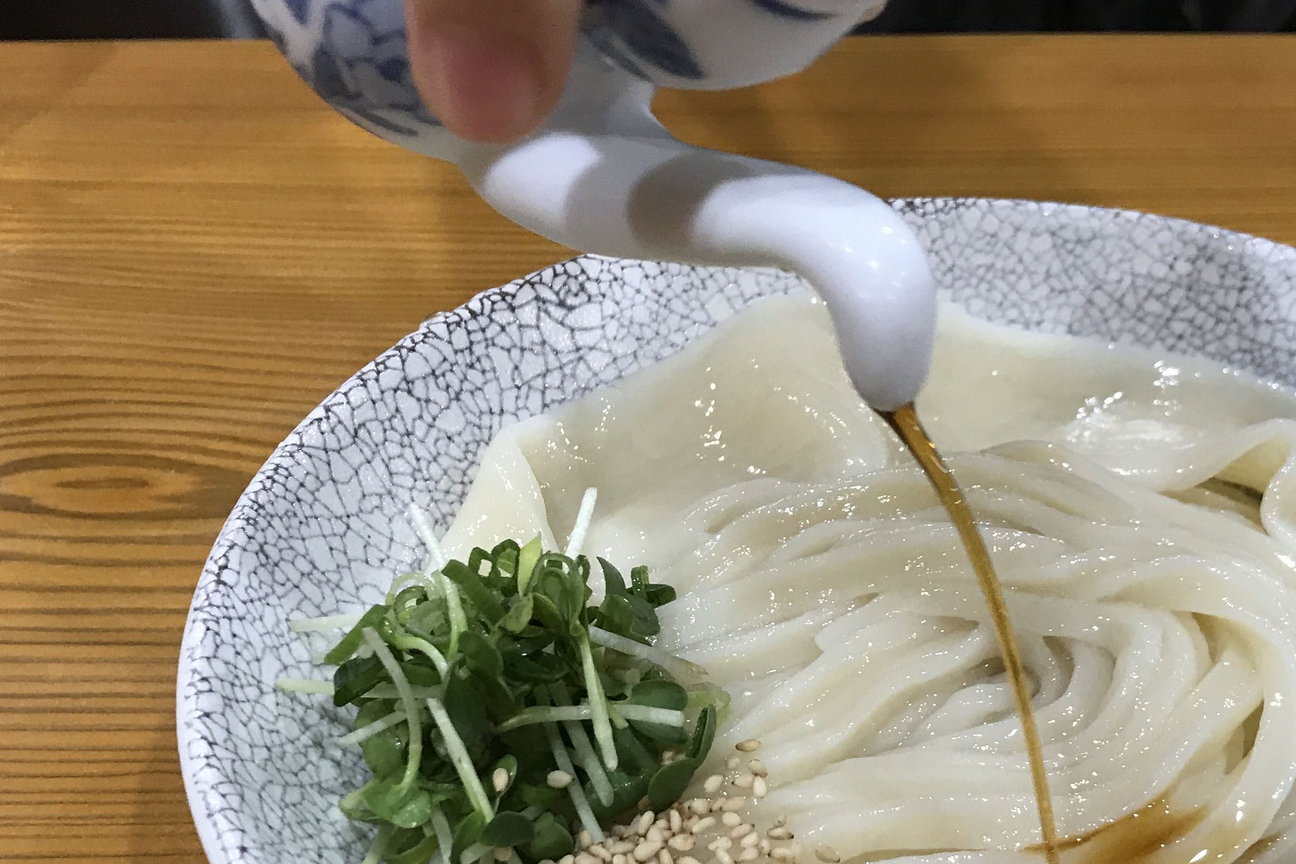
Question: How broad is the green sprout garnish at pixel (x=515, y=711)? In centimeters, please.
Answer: About 5.4 cm across.

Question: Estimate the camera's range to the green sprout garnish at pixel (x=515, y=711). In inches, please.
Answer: Looks like 12.5 in.

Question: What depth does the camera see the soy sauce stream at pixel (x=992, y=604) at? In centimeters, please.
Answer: 31.0 cm or so.

